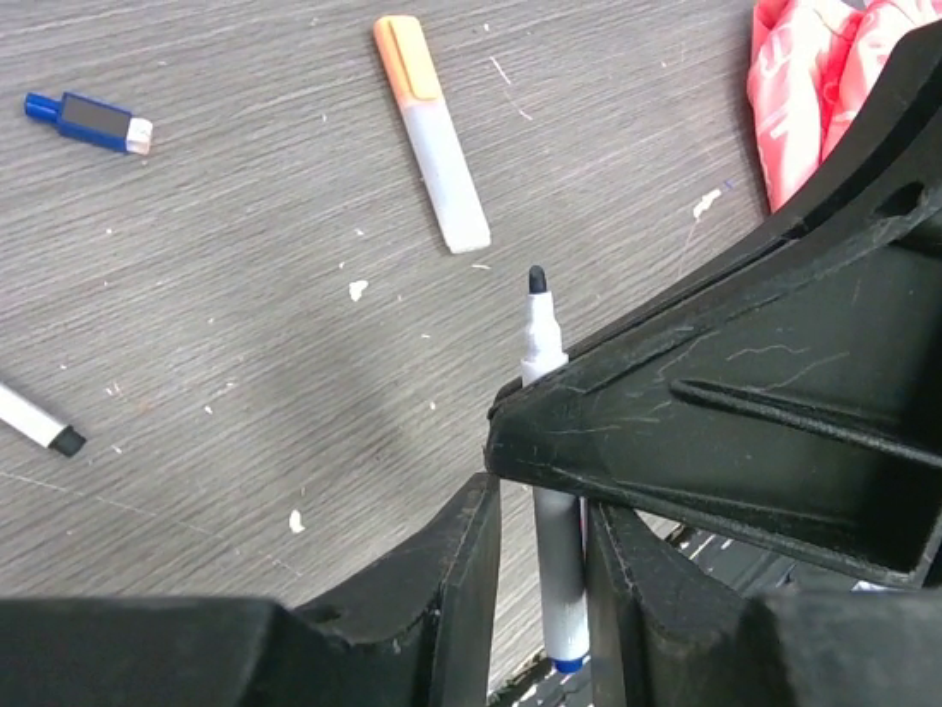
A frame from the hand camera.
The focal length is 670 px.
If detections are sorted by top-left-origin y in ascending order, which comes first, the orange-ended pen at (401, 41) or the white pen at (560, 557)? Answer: the orange-ended pen
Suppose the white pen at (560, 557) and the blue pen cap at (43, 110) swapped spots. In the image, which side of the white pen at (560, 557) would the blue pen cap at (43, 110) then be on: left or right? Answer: right
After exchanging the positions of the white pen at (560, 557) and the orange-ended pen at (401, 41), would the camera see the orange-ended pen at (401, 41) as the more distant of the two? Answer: no
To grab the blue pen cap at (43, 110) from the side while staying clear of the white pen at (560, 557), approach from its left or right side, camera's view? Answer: left
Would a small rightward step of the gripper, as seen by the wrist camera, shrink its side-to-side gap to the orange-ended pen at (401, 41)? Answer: no
